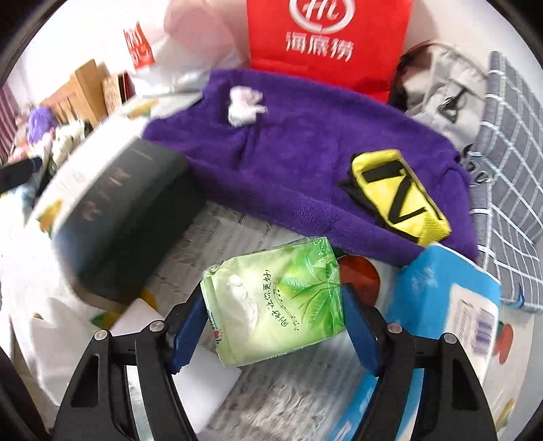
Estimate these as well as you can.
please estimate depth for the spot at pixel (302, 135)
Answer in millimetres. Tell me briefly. Close to 218 mm.
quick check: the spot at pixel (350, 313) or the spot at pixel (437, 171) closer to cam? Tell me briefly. The spot at pixel (350, 313) is the nearer one.
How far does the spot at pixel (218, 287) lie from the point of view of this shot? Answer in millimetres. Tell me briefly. Approximately 99 mm.
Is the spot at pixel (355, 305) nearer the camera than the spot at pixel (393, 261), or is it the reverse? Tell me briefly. the spot at pixel (355, 305)
